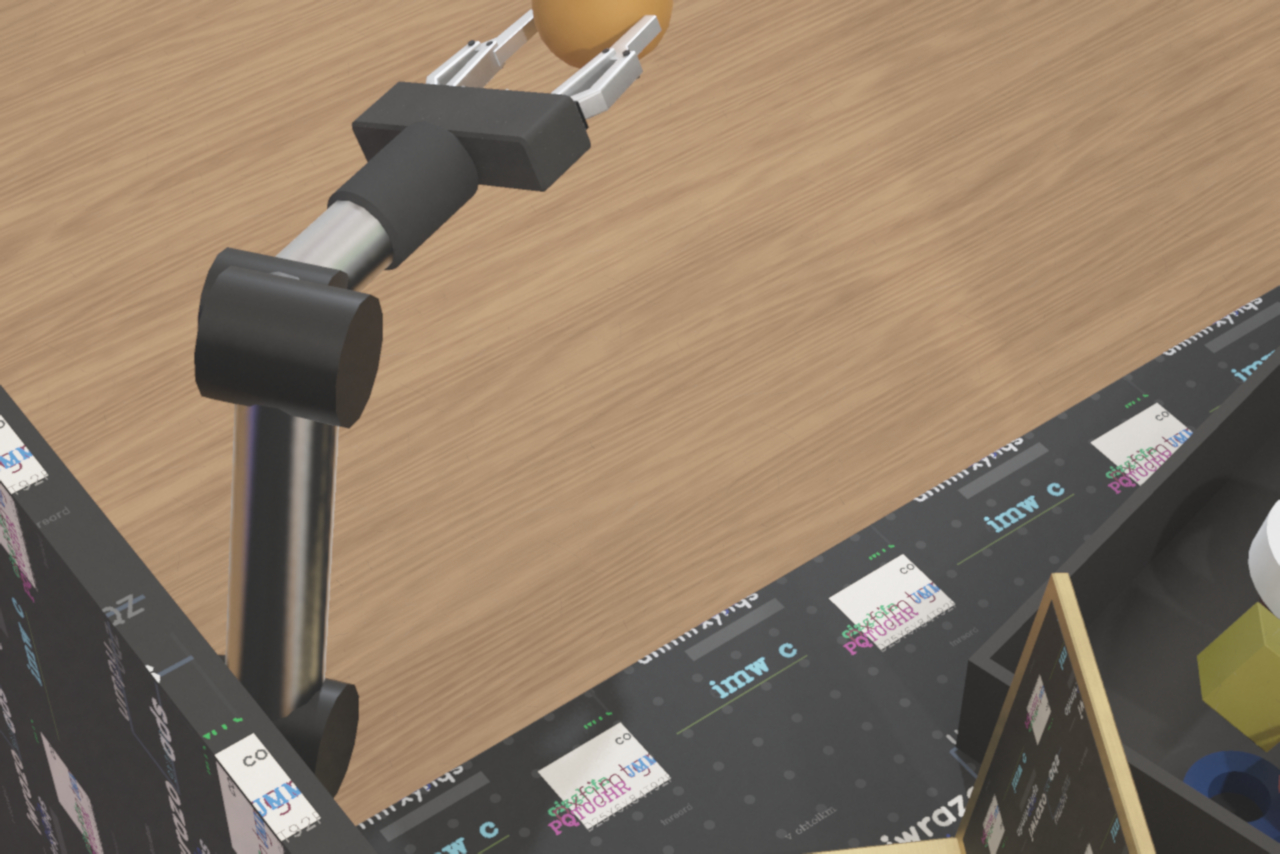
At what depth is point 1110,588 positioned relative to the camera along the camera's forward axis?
1.477m

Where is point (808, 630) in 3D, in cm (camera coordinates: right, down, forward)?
(9.3, 11.2, 148.2)

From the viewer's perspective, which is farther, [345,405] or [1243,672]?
[1243,672]

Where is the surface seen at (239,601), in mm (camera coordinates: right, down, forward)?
(-174, 76, 1172)

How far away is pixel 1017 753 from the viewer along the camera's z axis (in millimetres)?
1277

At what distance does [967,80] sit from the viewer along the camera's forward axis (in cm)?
312.9

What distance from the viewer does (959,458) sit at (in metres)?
2.725

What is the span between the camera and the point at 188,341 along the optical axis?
283.6 cm

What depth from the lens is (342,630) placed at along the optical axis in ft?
8.441

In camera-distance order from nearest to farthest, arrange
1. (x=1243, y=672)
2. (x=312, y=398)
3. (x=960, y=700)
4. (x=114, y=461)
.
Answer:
1. (x=312, y=398)
2. (x=1243, y=672)
3. (x=960, y=700)
4. (x=114, y=461)

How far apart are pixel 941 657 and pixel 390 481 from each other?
4.275 feet

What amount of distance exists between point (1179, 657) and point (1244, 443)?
148mm

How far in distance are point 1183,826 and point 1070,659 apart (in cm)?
17.2

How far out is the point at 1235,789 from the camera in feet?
4.600

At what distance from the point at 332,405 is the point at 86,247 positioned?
1.897 m

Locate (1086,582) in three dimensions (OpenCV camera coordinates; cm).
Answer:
(23.8, 8.3, 143.7)

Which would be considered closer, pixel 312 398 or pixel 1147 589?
pixel 312 398

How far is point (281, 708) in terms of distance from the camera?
3.903 feet

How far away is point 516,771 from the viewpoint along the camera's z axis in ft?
4.649

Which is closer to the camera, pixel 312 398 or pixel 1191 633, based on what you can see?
pixel 312 398

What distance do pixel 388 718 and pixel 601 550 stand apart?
283mm

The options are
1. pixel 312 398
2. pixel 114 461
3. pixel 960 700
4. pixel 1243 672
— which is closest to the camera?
pixel 312 398

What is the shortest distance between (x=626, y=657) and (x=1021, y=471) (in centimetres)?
103.4
